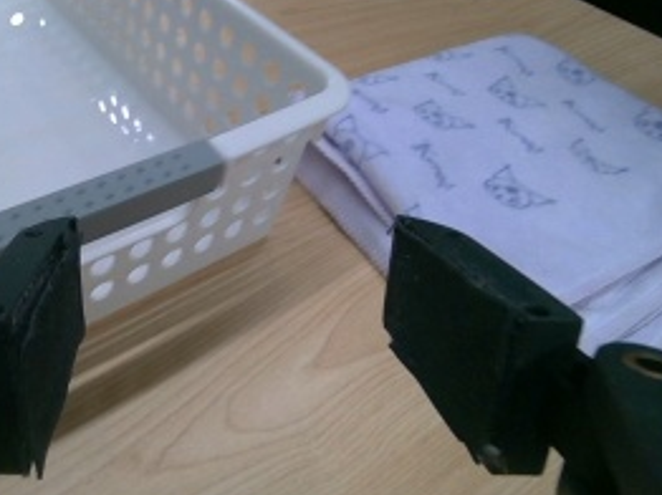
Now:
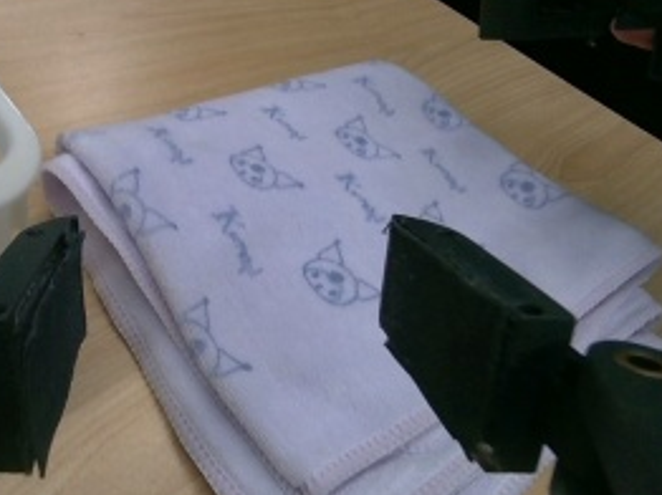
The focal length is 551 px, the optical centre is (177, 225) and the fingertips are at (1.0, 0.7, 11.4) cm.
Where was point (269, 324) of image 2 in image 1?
[467, 221]
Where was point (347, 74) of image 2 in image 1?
[488, 45]
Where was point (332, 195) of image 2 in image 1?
[497, 133]
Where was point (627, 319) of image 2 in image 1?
out of view
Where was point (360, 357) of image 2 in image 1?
[542, 239]
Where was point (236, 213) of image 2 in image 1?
[429, 145]
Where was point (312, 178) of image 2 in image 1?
[479, 121]
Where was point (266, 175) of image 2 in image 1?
[444, 119]
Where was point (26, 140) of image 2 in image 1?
[336, 76]
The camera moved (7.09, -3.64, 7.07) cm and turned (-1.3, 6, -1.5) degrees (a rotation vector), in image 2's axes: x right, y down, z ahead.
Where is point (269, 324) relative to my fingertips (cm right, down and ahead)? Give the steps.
Match in image 1: (467, 221)
Lens distortion: small
Without the rotation = (467, 221) rotated by (1.3, -6, 1.5) degrees = (397, 215)
Parallax in x = 397 − 269 = 128 px
Pixels from centre = 397 − 177 = 220 px
Depth = (focal length × move right − pixels from centre × move ahead) ÷ parallax = (551 × 7.09 − 220 × 7.07) ÷ 128 = (3906.59 − 1555.4) ÷ 128 = 2351.19 ÷ 128 = 18.4 cm
Right of the camera = (x − centre x) × depth ÷ focal length = (269 − 177) × 18.4 ÷ 551 = 3.1 cm
Down from the camera = (y − centre y) × depth ÷ focal length = (324 − 225) × 18.4 ÷ 551 = 3.3 cm
Offset = (right, down, depth) − fingertips = (3.1, 3.3, 18.4) − (1.0, 0.7, 11.4) = (2.1, 2.6, 7.0) cm
Between the fingers? no
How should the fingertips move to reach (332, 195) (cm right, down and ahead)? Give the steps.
Match in image 1: (497, 133)
Lens distortion: small
Without the rotation = (497, 133) rotated by (1.3, -6, 1.5) degrees = (427, 133)
Parallax in x = 427 − 332 = 95 px
Pixels from centre = 427 − 177 = 250 px
Depth = (focal length × move right − pixels from centre × move ahead) ÷ parallax = (551 × 7.09 − 250 × 7.07) ÷ 95 = (3906.59 − 1767.5) ÷ 95 = 2139.09 ÷ 95 = 22.5 cm
Right of the camera = (x − centre x) × depth ÷ focal length = (332 − 177) × 22.5 ÷ 551 = 6.3 cm
Down from the camera = (y − centre y) × depth ÷ focal length = (195 − 225) × 22.5 ÷ 551 = -1.2 cm
Offset = (right, down, depth) − fingertips = (6.3, -1.2, 22.5) − (1.0, 0.7, 11.4) = (5.3, -1.9, 11.1) cm
Between the fingers? no
